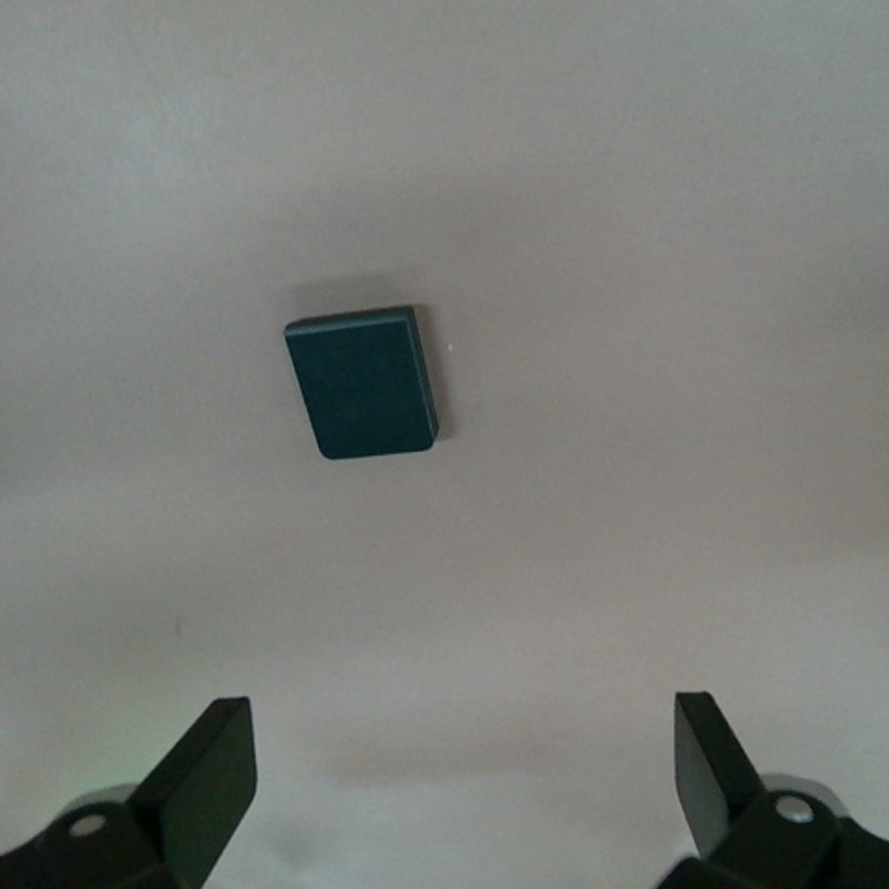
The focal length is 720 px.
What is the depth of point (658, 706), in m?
0.515
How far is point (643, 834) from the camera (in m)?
0.585
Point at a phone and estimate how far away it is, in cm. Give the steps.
Pixel: (360, 386)
Edge pixels: (347, 313), (378, 454)
Span in the image = √((378 − 347)² + (454 − 313)²) = 144 px
Actual span ≈ 8.3 cm
Distance from the camera = focal length × actual span ÷ span in the image = 720 × 8.3 ÷ 144 = 41.5 cm
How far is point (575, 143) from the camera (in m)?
0.347
